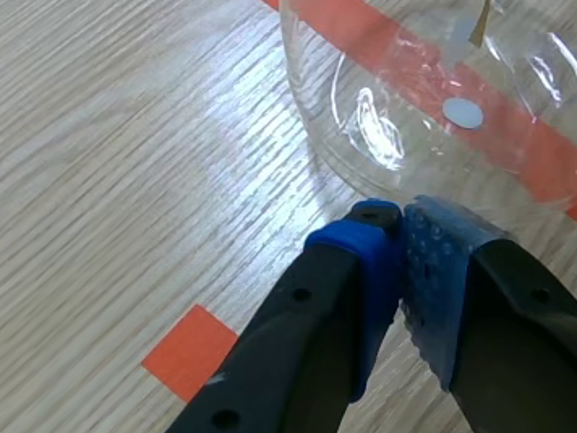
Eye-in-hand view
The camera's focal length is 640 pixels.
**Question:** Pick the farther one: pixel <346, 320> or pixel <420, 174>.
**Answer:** Pixel <420, 174>.

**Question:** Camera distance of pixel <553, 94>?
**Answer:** 17.7 centimetres.

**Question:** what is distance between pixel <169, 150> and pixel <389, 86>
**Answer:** 6.7 centimetres.

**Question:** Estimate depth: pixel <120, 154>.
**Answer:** 18.9 centimetres.

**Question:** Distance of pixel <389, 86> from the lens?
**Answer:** 18.5 centimetres.

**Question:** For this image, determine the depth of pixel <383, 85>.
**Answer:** 18.6 centimetres.

